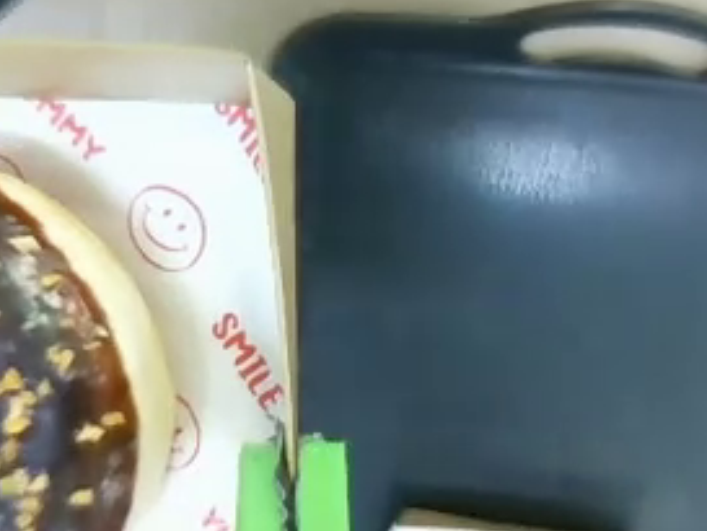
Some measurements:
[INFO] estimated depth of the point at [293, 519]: 4.9 inches.
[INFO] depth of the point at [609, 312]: 16.0 inches.
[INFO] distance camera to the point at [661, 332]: 16.0 inches.
